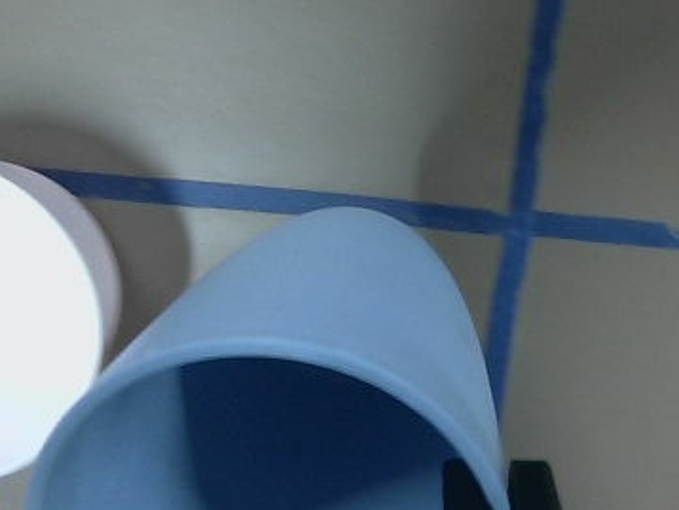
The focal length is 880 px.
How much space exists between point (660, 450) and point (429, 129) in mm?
152

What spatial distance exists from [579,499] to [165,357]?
25.1 centimetres

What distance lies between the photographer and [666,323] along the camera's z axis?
12.52 inches

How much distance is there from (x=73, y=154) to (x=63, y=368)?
8.3 cm

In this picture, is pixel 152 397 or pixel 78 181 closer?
pixel 152 397

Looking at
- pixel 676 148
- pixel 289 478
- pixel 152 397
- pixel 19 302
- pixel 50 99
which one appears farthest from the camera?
pixel 19 302

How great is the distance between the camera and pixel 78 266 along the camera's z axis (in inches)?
11.62

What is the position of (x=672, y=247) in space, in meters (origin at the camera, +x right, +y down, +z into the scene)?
(0.121, -0.002, 0.310)

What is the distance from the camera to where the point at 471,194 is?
1.035 feet

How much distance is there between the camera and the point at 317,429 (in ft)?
0.74

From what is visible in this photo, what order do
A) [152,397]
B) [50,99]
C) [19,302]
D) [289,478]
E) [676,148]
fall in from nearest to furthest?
[152,397] < [289,478] < [676,148] < [50,99] < [19,302]

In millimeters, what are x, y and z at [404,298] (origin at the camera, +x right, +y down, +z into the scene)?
(13, 9, 175)

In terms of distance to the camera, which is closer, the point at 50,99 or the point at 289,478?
the point at 289,478

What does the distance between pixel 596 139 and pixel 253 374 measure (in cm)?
15.4

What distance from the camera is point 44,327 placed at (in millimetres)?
353

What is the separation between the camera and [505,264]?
32.1cm

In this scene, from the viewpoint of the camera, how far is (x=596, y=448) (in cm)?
33.6

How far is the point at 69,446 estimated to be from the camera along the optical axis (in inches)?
6.07

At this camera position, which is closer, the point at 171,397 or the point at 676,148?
the point at 171,397

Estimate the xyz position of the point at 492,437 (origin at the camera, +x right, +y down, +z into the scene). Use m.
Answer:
(0.027, 0.032, 0.156)

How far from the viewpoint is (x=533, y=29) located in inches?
11.65
